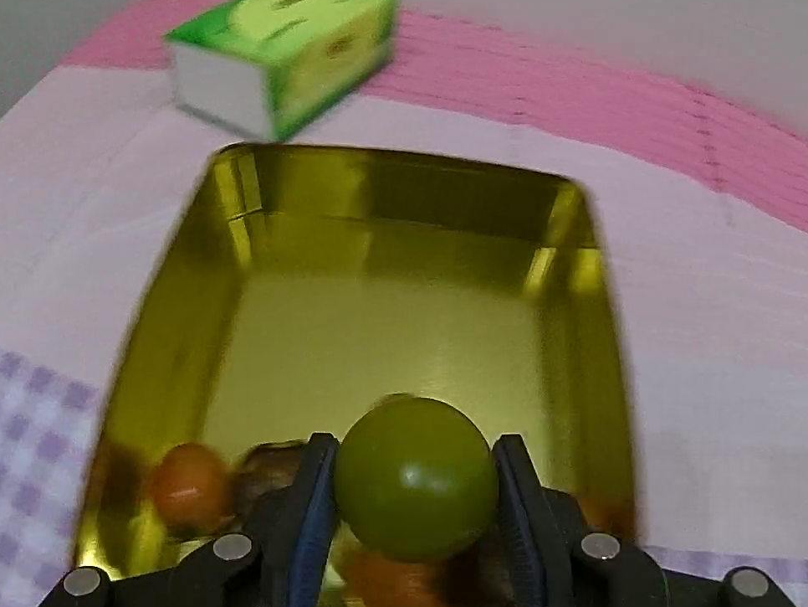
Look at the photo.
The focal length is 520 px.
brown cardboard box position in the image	brown cardboard box not visible
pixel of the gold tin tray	(421, 267)
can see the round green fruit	true
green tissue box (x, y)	(288, 54)
